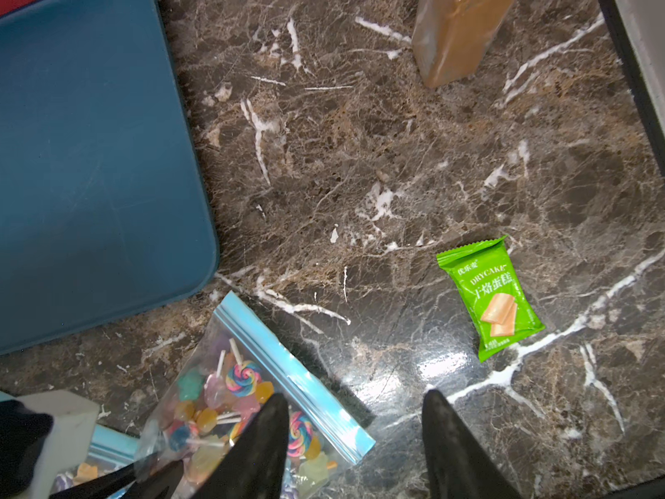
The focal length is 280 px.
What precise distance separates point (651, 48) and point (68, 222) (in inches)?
19.28

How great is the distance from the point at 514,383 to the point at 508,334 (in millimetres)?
43

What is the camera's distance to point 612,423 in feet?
0.660

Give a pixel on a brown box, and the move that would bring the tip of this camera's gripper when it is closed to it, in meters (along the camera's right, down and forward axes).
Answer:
[453, 39], offset (0.065, -0.168, 0.067)

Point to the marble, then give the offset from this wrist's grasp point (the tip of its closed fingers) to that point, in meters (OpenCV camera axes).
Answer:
[345,172], offset (0.003, -0.109, 0.133)

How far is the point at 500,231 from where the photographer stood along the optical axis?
211 millimetres

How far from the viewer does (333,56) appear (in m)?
0.229

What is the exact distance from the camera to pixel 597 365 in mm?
202

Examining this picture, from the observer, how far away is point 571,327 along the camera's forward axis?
0.204 meters

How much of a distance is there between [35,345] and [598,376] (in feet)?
1.563

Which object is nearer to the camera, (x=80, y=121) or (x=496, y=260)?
(x=496, y=260)

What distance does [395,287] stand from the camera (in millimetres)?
224

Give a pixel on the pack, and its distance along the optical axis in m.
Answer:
(490, 297), 0.197 m

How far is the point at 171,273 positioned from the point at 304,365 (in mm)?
132

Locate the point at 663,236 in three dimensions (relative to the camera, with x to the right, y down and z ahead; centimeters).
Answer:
(25.3, -0.9, 19.3)

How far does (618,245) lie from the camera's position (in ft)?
0.649

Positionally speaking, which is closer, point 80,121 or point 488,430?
point 488,430

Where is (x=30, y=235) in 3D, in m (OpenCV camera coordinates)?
(-0.260, -0.012, 0.264)

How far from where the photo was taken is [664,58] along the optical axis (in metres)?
0.192

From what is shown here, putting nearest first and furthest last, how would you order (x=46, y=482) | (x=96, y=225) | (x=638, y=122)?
1. (x=46, y=482)
2. (x=638, y=122)
3. (x=96, y=225)
